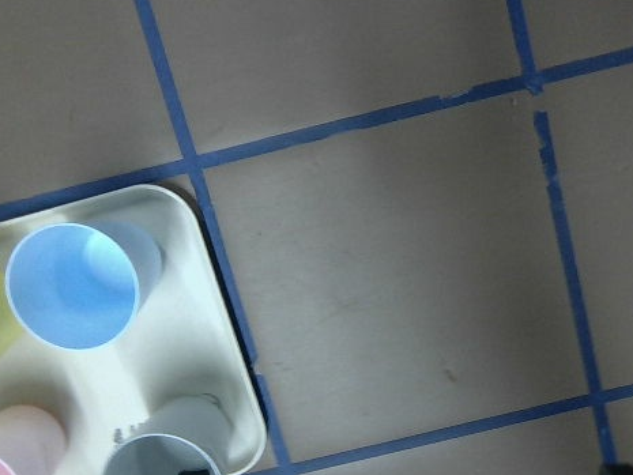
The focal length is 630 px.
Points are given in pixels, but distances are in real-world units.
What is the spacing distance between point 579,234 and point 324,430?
226 millimetres

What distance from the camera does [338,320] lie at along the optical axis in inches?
17.31

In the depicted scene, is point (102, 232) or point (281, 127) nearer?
point (102, 232)

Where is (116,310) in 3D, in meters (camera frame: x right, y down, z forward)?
(-0.128, 0.047, 0.411)

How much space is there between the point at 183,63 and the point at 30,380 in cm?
24.3

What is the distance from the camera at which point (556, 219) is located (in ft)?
1.392

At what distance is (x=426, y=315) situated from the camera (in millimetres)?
438

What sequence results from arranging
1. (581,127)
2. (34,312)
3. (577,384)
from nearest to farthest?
(34,312)
(581,127)
(577,384)

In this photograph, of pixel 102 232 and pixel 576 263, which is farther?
pixel 576 263

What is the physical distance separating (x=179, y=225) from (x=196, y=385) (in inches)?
4.51

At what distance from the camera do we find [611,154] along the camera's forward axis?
416mm

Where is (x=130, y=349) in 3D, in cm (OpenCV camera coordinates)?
(-12.9, 7.8, 44.5)

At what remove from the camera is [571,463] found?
0.453 m

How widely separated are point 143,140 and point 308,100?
11.1 cm

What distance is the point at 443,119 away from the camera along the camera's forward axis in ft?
1.362

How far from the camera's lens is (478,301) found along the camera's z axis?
436 mm

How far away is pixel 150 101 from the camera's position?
1.374 feet

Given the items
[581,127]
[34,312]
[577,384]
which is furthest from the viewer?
[577,384]

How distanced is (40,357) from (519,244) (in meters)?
0.340

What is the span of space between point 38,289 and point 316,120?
0.659ft

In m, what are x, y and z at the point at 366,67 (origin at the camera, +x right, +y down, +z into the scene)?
(0.033, -0.110, 0.411)

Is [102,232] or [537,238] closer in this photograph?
[102,232]

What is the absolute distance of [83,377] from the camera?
44.8 cm
